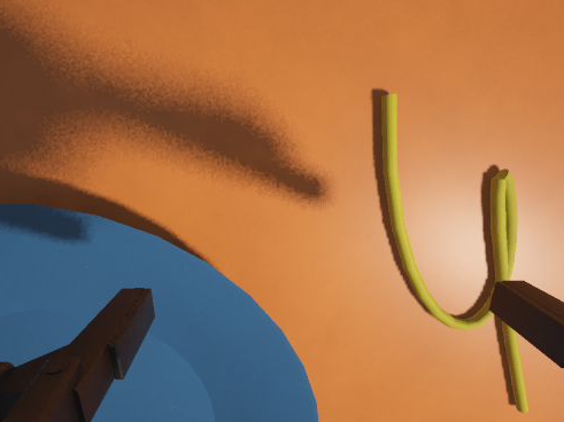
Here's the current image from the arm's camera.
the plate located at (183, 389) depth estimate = 16 centimetres
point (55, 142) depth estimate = 13 centimetres
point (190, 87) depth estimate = 13 centimetres
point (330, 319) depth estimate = 17 centimetres
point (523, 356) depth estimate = 19 centimetres
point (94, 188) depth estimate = 14 centimetres
